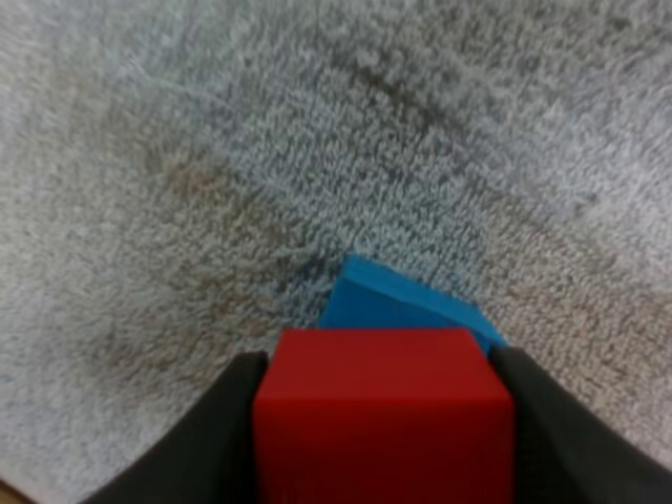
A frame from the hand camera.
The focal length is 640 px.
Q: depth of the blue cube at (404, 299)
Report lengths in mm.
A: Looks like 151mm.
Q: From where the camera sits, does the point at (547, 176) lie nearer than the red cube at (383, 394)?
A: nope
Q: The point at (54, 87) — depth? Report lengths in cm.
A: That's 17.3cm.
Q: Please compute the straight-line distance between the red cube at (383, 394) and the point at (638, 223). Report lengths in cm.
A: Close to 10.2cm.
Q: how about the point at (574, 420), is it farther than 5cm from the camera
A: yep
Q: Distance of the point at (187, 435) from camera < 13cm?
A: yep
